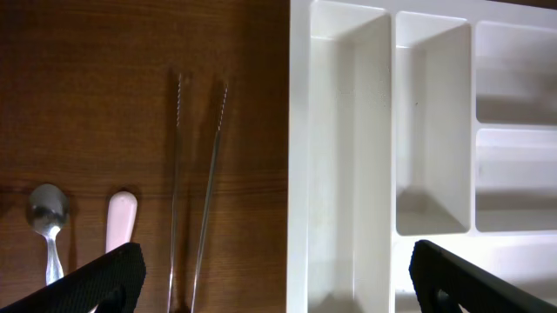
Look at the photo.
> To crop this photo so the thin metal utensil at pixel [218, 135] is cut out but the spoon at pixel [47, 208] stays in, which side should be trimmed: right or left? Answer in JSON.
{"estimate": "right"}
> Which way should the camera turn, left or right, for the spoon at pixel [47, 208] to still be visible after whatever is at the centre of the current view has left the frame? Answer in JSON.
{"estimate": "left"}
> Viewing the camera frame correctly, on which side of the gripper is the thin metal utensil at pixel [218, 135], left or right? Answer in JSON.
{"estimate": "left"}
